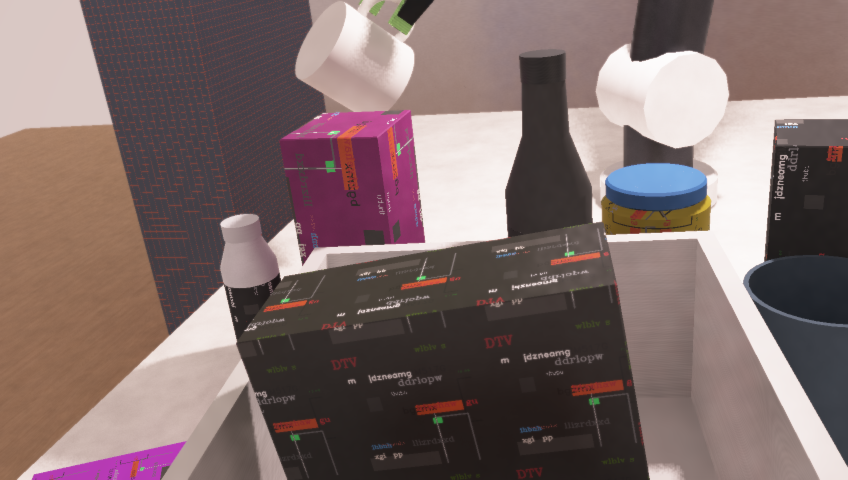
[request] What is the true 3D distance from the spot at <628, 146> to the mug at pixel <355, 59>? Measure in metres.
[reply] Just about 0.330 meters.
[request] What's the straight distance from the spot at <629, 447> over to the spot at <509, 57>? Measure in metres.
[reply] Approximately 3.445 meters.
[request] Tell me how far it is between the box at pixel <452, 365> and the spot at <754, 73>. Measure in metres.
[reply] About 2.799 meters.
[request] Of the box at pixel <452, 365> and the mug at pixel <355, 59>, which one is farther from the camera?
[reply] It's the mug.
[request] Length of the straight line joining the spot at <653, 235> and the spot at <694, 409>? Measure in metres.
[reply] Approximately 0.121 meters.
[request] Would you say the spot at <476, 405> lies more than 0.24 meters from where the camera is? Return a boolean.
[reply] true
